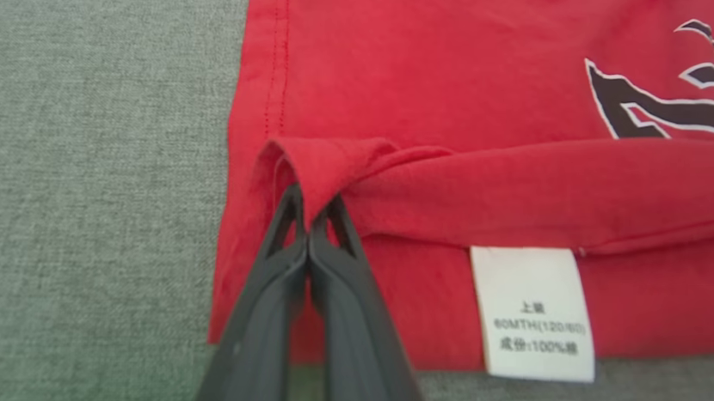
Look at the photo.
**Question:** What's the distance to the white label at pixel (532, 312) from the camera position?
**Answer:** Somewhere near 10.6 centimeters.

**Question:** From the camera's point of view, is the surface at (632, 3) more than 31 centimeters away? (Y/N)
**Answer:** N

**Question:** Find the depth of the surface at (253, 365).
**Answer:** Somewhere near 6.2 centimeters.

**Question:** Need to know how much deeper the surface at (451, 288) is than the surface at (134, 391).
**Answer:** by 2.0 centimeters

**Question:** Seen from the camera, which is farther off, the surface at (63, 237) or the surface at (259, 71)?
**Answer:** The surface at (259, 71) sits farther back.

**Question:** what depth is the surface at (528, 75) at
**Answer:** Roughly 16.5 centimeters.

